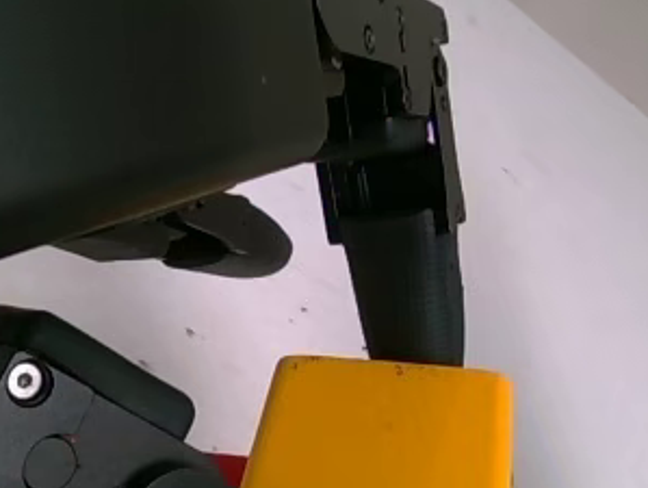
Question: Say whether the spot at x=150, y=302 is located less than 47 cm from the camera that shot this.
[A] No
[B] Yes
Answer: B

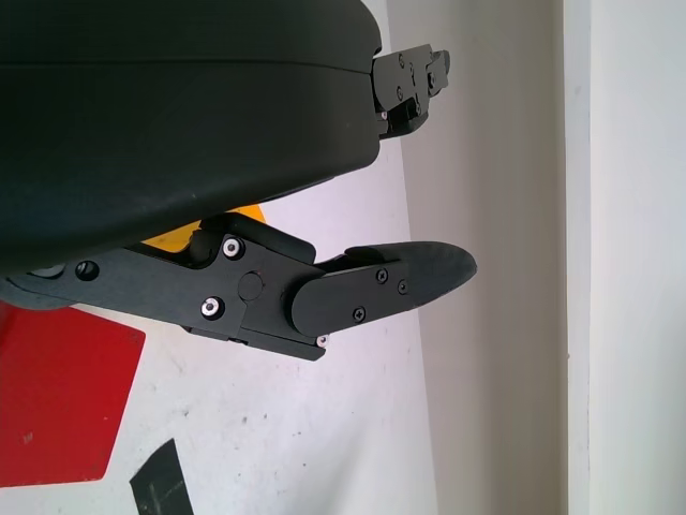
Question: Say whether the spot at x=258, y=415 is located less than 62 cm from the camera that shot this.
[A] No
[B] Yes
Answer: B

